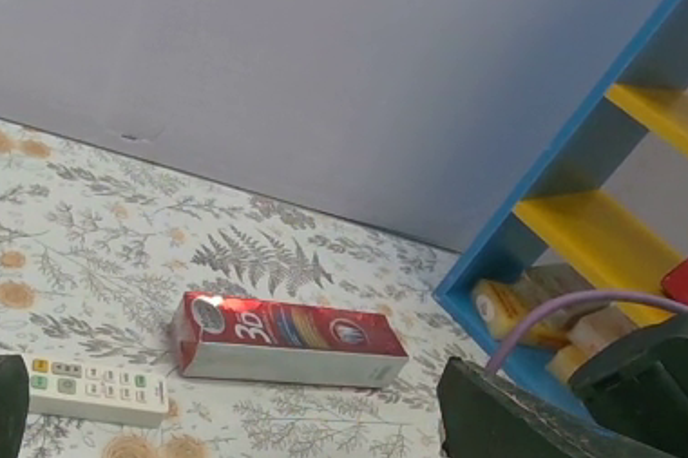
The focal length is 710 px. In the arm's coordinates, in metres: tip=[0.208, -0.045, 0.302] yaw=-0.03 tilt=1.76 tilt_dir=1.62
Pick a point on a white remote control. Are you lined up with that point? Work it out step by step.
White remote control: at (67, 388)
Where the gripper would land if lowered vertically: below the image
Error right in the image ~ -0.008 m
Error up in the image ~ 0.220 m
Image right, in the arm's axes = (cos(yaw), sin(yaw)) = (cos(-0.03), sin(-0.03)) = (1.000, -0.030)
Image up, in the arm's axes = (-sin(yaw), cos(yaw)) = (0.030, 1.000)
Move = error right * image right + error up * image up = -0.008 * (1.000, -0.030) + 0.220 * (0.030, 1.000) = (-0.001, 0.220) m
Goal = tip + move = (0.208, -0.045) + (-0.001, 0.220) = (0.207, 0.175) m
Distance to move = sqrt((-0.001)**2 + 0.220**2) = 0.220 m
Lined up (within 0.02 m)? 0.220 >= 0.02, so no
